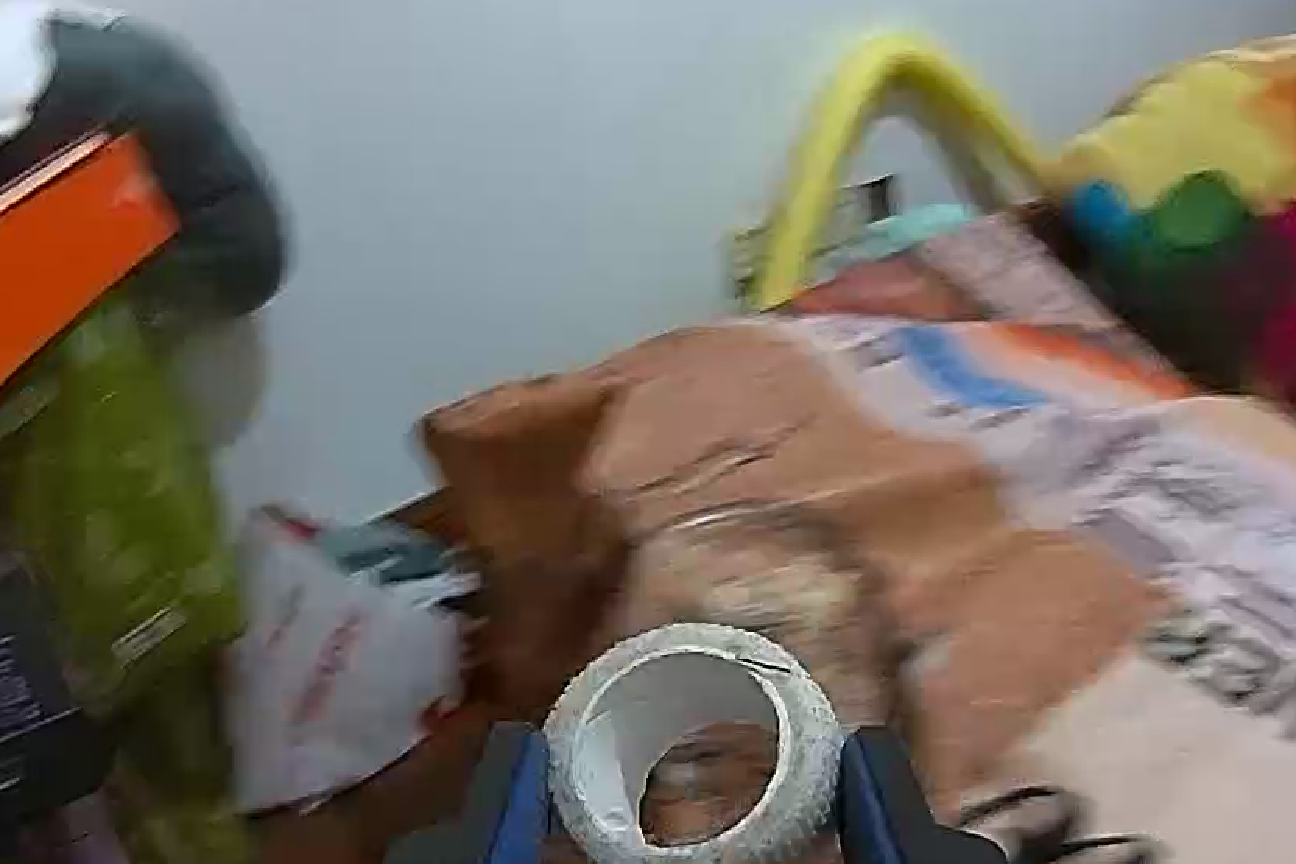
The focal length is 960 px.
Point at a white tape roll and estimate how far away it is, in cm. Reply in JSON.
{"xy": [679, 681], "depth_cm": 12.6}
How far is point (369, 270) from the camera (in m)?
1.103
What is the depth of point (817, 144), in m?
1.258
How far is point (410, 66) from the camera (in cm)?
100.5
